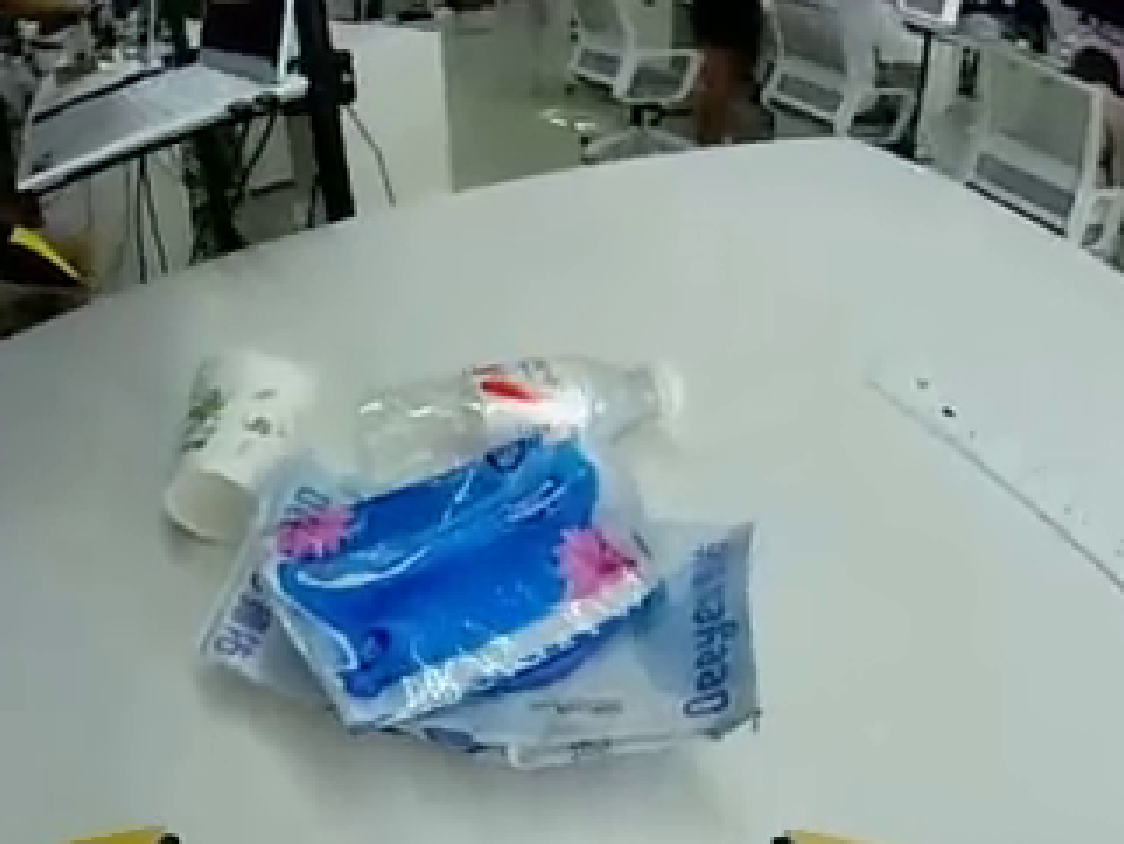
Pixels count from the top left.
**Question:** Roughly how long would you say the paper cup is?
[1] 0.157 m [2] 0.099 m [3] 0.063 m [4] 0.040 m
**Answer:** 2

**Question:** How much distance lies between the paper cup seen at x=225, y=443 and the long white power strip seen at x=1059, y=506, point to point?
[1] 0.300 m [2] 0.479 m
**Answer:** 2

